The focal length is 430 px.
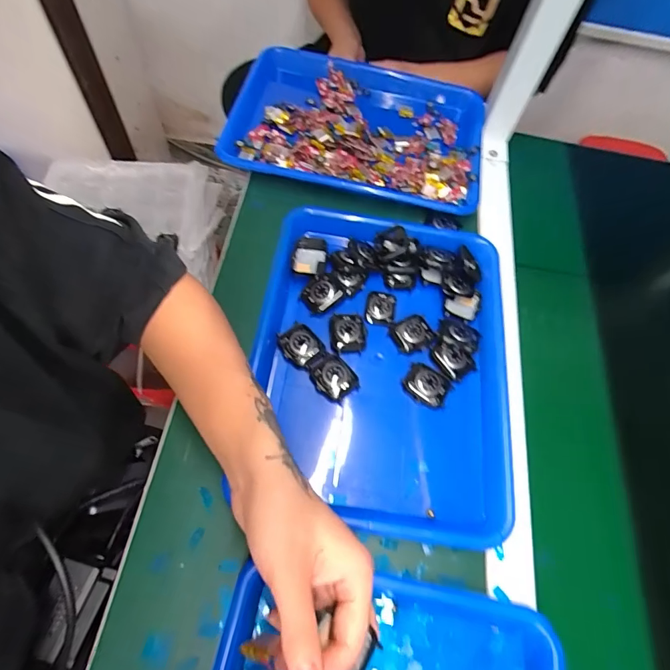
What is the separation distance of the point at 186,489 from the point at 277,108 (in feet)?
1.582

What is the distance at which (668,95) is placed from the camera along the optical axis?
41.68 inches

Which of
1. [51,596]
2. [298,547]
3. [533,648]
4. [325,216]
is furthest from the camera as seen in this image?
[325,216]

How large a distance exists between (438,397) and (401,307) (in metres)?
0.111

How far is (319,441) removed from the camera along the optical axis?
0.400m

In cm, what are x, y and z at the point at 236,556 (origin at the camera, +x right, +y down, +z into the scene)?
(-8.2, 18.4, 35.3)

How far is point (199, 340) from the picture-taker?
33.6 centimetres

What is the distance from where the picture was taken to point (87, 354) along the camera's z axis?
1.170 feet

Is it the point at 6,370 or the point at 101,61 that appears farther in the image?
the point at 101,61

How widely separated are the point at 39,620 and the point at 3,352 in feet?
0.754

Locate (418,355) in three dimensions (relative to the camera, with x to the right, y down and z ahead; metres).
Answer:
(0.086, 0.021, 0.442)

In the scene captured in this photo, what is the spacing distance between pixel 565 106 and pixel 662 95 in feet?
0.725

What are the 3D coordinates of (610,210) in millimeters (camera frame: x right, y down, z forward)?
(456, -206, 704)

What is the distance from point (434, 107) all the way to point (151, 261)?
475 mm

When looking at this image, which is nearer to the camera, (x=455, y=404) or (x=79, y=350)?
(x=79, y=350)

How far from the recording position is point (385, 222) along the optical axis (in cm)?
49.0

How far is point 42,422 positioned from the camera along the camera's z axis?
322mm

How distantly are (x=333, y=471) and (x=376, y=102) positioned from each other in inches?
21.35

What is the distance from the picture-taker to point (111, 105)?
1084mm

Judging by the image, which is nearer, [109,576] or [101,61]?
[109,576]

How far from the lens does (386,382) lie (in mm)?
428

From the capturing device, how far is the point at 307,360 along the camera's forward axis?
1.392ft

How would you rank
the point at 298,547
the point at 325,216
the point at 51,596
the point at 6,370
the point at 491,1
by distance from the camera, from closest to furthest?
the point at 298,547, the point at 6,370, the point at 51,596, the point at 325,216, the point at 491,1
